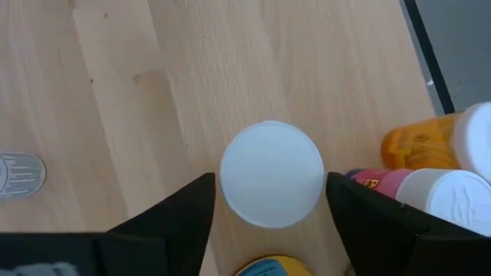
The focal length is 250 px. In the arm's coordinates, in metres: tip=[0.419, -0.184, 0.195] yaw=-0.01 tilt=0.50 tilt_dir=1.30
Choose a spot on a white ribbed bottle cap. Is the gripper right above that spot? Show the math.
White ribbed bottle cap: at (271, 168)
Going straight down, the gripper lands at: (270, 181)
Error right in the image ≈ -0.001 m
Error up in the image ≈ 0.006 m
Image right, in the arm's axes = (cos(yaw), sin(yaw)) = (cos(-0.01), sin(-0.01)) = (1.000, -0.010)
Image up, in the arm's axes = (-sin(yaw), cos(yaw)) = (0.010, 1.000)
Move = error right × image right + error up × image up = -0.001 × (1.000, -0.010) + 0.006 × (0.010, 1.000) = (-0.001, 0.006) m
Target = tip + move = (0.419, -0.184) + (-0.001, 0.006) = (0.418, -0.178) m
Distance to move = √((-0.001)² + 0.006²) = 0.006 m
Lined up (within 0.02 m)? 0.006 < 0.02, so yes
